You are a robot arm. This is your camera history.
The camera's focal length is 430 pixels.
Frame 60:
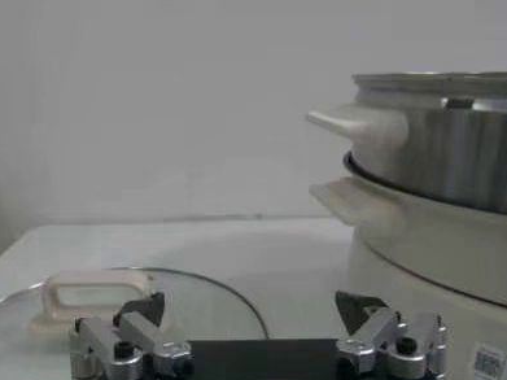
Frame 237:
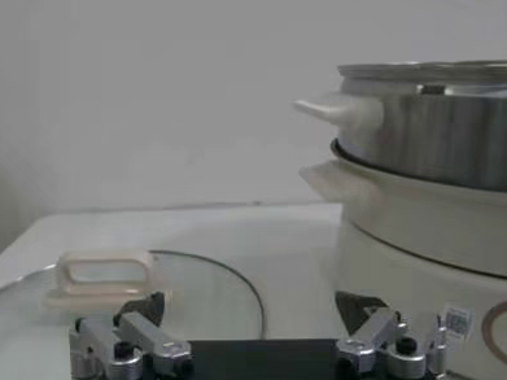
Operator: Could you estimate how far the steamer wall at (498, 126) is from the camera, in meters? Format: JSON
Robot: {"estimate_m": 0.250}
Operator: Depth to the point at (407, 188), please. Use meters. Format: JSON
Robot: {"estimate_m": 0.297}
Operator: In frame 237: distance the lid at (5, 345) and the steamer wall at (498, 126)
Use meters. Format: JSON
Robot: {"estimate_m": 0.400}
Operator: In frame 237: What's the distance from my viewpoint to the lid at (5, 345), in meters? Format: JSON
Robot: {"estimate_m": 0.345}
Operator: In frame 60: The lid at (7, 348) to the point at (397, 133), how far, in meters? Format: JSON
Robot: {"estimate_m": 0.352}
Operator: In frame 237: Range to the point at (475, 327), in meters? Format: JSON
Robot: {"estimate_m": 0.286}
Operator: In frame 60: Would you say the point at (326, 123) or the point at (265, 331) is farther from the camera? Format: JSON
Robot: {"estimate": "point at (265, 331)"}
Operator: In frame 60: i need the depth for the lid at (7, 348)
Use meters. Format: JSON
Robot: {"estimate_m": 0.345}
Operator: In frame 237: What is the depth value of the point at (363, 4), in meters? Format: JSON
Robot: {"estimate_m": 0.626}
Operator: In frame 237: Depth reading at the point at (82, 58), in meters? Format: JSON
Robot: {"estimate_m": 0.607}
